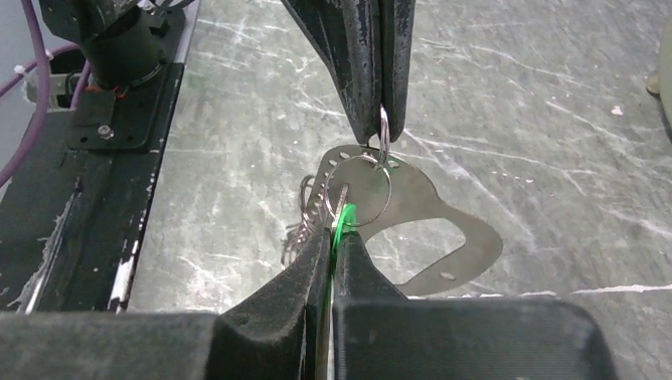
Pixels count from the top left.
From this vantage point, how far off is the point at (445, 192)? Answer in cm.
36.9
If I'm looking through this camera, how far away is the point at (542, 78)? Answer in cm.
44.0
need distance the point at (416, 95) to the point at (332, 265)
Answer in cm.
34.2
whether the point at (35, 25) is farther from the viewer than the point at (237, 55)
Return a boolean.
false
